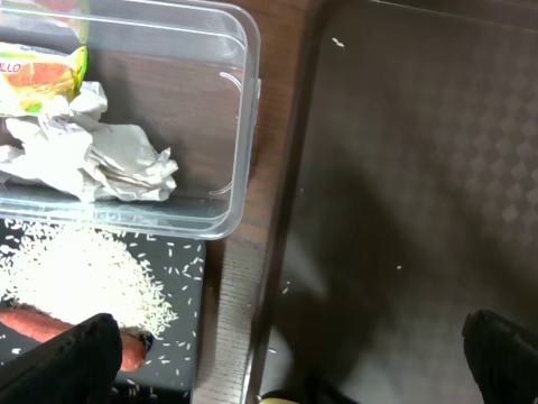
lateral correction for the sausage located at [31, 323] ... Left.
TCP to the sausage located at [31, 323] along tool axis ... 16.1 cm.
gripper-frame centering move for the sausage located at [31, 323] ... 22.1 cm left, 15.8 cm down.
